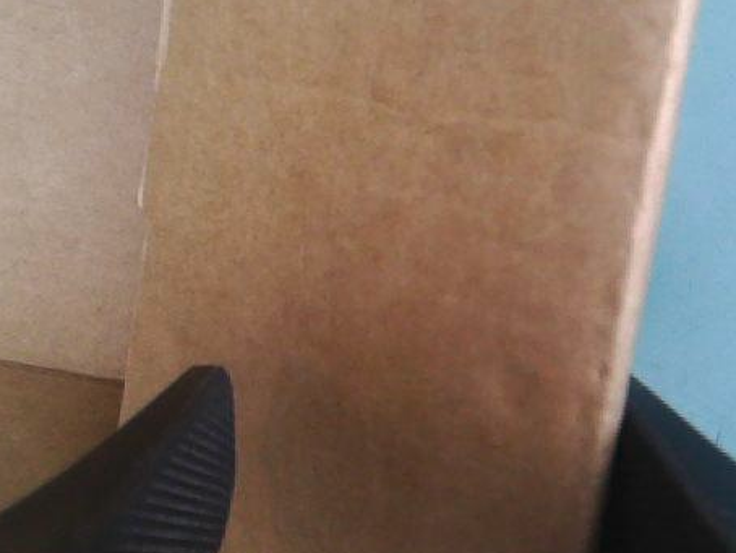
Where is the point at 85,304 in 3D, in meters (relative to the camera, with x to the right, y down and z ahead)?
(-0.072, 0.007, 0.209)

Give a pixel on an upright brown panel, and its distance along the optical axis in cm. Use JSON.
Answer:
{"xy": [402, 158], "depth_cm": 11.9}

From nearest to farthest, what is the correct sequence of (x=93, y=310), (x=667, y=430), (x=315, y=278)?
(x=667, y=430)
(x=315, y=278)
(x=93, y=310)

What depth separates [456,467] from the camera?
0.383 feet

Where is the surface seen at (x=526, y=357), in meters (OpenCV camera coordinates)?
(0.021, 0.011, 0.109)

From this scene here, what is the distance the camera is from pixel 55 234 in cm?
20.6

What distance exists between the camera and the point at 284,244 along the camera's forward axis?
0.444ft

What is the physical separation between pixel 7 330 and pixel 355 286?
126mm

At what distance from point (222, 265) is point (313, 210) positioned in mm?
24

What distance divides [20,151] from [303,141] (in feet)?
0.345

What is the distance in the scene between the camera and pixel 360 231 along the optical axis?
0.125 metres

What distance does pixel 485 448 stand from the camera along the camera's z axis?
11.4 cm

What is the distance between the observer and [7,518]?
0.267 feet

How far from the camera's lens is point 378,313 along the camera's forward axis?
12.4 cm

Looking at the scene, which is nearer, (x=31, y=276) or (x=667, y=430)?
(x=667, y=430)

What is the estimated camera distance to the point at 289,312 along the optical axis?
0.135 m

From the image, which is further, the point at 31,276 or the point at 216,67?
the point at 31,276

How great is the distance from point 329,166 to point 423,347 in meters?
0.033
